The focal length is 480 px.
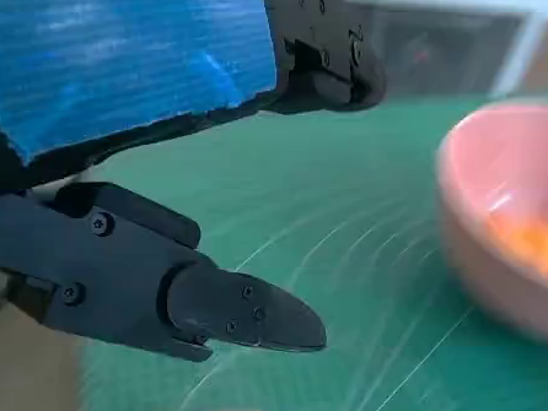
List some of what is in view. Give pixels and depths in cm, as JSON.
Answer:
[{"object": "bowl", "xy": [536, 290], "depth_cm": 24.6}]

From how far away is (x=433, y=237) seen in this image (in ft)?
1.30

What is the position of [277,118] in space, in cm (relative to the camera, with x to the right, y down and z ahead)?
(0.4, -9.0, 50.8)

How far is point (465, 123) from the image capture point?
33.8 centimetres

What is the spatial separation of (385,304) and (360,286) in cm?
2.3

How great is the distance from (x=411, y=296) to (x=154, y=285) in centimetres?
29.1

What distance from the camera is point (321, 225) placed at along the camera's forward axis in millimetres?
399

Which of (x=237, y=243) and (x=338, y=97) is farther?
(x=237, y=243)

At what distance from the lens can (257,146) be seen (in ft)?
1.54

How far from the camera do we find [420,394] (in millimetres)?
296

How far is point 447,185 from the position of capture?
29.4 centimetres

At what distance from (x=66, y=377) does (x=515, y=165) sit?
35.6 centimetres

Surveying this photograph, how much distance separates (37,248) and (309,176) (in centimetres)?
37.4

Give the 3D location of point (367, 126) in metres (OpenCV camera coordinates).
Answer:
(0.099, -0.082, 0.507)

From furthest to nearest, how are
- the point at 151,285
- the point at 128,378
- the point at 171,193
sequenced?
the point at 171,193
the point at 128,378
the point at 151,285

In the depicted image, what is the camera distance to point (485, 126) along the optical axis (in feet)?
1.16

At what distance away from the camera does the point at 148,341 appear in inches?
3.66

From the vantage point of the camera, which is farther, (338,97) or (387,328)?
(387,328)
